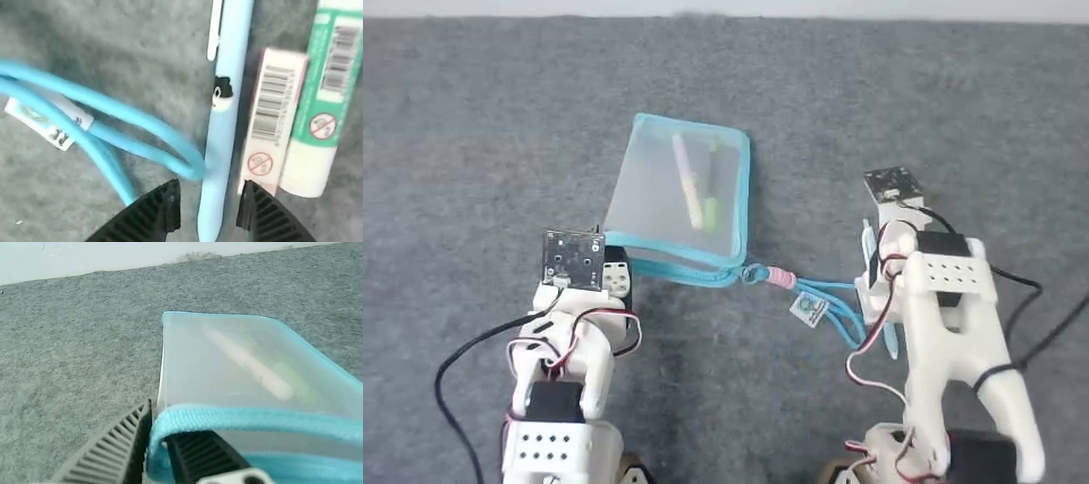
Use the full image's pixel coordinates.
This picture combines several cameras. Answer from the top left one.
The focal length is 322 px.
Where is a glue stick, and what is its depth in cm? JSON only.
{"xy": [331, 69], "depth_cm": 12.2}
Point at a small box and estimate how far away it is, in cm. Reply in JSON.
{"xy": [270, 126], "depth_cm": 13.4}
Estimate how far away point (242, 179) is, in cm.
14.6
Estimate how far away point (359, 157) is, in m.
0.147
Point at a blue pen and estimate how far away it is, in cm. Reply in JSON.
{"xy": [230, 76], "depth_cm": 13.0}
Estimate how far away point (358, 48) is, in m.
0.120
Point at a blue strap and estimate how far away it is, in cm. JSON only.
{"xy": [124, 112], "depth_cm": 12.2}
